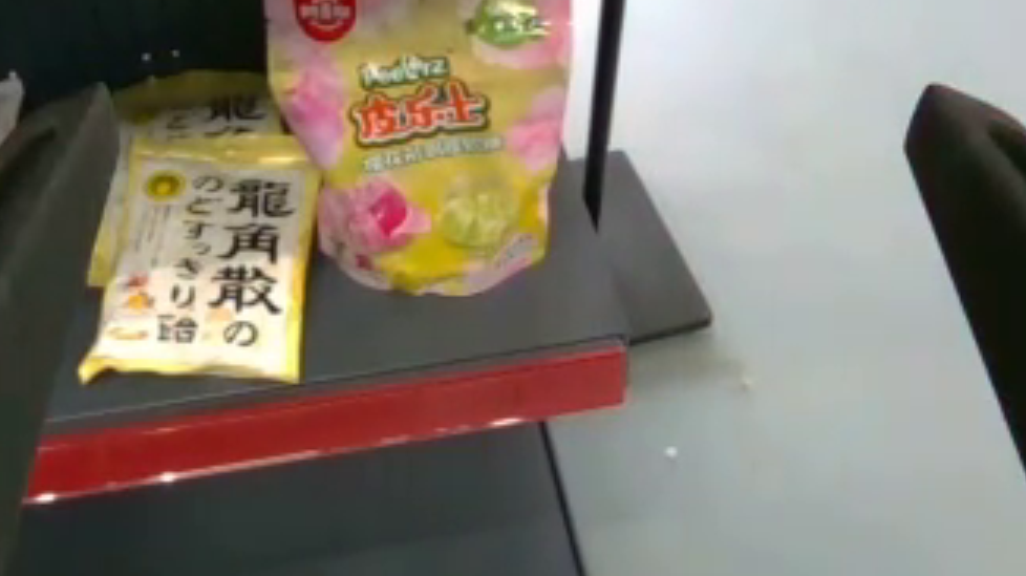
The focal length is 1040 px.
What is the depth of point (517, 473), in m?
1.010
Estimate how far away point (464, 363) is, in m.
0.634
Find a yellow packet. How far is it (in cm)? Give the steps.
Location: (202, 297)
Edges: (118, 258), (306, 258)
Span in pixels = 306 − 118 = 188 px
True span ≈ 11.9 cm
Distance = focal length × true span ÷ span in pixels = 1040 × 11.9 ÷ 188 = 65.8 cm
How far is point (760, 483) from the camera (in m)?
1.070
